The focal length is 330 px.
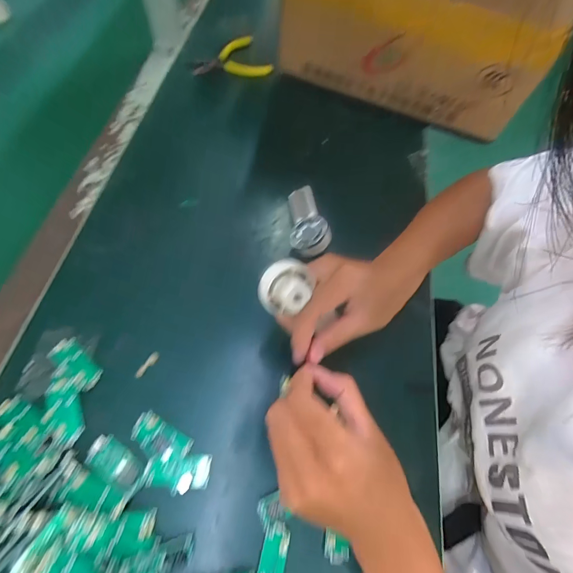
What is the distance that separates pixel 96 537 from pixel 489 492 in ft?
0.998

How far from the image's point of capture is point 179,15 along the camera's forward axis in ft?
1.698

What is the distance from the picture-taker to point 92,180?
39.3cm

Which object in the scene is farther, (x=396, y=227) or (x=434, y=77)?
(x=396, y=227)

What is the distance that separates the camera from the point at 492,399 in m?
0.290

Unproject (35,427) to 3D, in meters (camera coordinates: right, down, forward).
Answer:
(-0.205, 0.115, 0.269)

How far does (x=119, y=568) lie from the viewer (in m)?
0.233

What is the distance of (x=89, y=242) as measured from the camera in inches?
14.04

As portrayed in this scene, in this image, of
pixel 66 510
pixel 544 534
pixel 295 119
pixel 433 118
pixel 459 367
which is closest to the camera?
pixel 544 534

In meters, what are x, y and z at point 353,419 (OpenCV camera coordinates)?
(0.045, 0.089, 0.222)

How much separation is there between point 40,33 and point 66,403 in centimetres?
61.2

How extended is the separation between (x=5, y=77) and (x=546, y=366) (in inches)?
32.47

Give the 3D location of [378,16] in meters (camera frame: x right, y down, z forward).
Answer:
(0.124, -0.363, 0.444)

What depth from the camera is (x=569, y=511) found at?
0.679ft

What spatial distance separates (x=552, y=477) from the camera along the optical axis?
0.732 feet

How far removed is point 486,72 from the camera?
0.402m

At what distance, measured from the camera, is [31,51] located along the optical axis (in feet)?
1.750

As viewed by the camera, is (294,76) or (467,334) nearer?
(467,334)

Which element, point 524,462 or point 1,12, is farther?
point 1,12

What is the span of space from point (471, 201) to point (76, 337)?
0.433 meters

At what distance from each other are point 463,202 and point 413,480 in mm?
294

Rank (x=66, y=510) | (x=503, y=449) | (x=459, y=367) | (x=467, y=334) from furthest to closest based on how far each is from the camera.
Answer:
(x=467, y=334) → (x=459, y=367) → (x=503, y=449) → (x=66, y=510)

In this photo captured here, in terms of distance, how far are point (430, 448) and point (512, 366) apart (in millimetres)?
108
